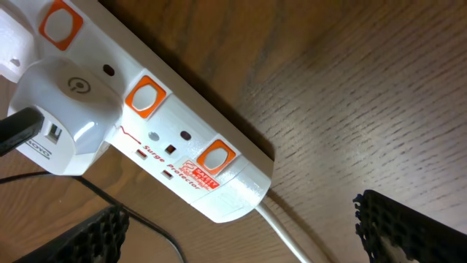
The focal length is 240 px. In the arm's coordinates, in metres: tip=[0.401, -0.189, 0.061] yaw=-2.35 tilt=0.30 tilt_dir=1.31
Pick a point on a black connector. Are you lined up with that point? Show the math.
Black connector: at (22, 125)
Spot straight below the gripper: (260, 126)
Gap right in the image ≈ -0.091 m
Gap up in the image ≈ 0.028 m
Image right, in the arm's axes = (cos(yaw), sin(yaw)) = (cos(-2.35), sin(-2.35)) = (-0.703, -0.711)
Image up, in the arm's axes = (-sin(yaw), cos(yaw)) = (0.711, -0.703)
Move = gap right × image right + gap up × image up = -0.091 × (-0.703, -0.711) + 0.028 × (0.711, -0.703) = (0.084, 0.045) m
New position = tip + move = (0.401, -0.189) + (0.084, 0.045) = (0.485, -0.144) m
Length of the move = √(0.084² + 0.045²) = 0.095 m
Lined up (within 0.02 m)? 0.095 ≥ 0.02, so no
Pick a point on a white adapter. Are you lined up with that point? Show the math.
White adapter: at (111, 98)
Spot straight below the gripper: (260, 126)
Gap right in the image ≈ -0.071 m
Gap up in the image ≈ 0.030 m
Image right, in the arm's axes = (cos(yaw), sin(yaw)) = (cos(-2.35), sin(-2.35)) = (-0.703, -0.711)
Image up, in the arm's axes = (-sin(yaw), cos(yaw)) = (0.711, -0.703)
Move = gap right × image right + gap up × image up = -0.071 × (-0.703, -0.711) + 0.030 × (0.711, -0.703) = (0.071, 0.029) m
New position = tip + move = (0.401, -0.189) + (0.071, 0.029) = (0.472, -0.160) m
Length of the move = √(0.071² + 0.029²) = 0.077 m
Lined up (within 0.02 m)? 0.077 ≥ 0.02, so no
